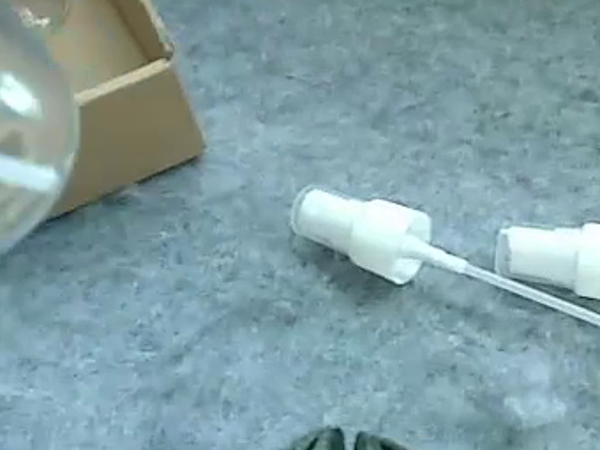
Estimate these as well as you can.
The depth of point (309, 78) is 31.3 centimetres.
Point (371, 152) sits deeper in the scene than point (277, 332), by 4.0 centimetres.
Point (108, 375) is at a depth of 24.4 centimetres.
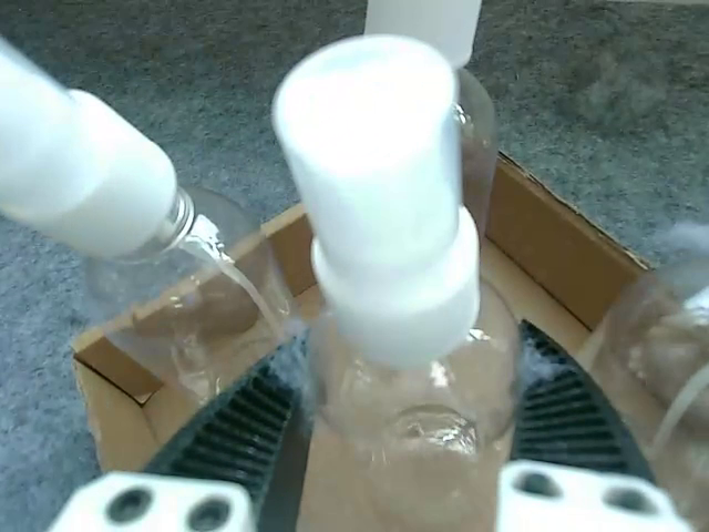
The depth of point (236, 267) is 11.0 centimetres.
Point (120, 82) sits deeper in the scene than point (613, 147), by 7.2 centimetres.
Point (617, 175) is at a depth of 21.6 centimetres.
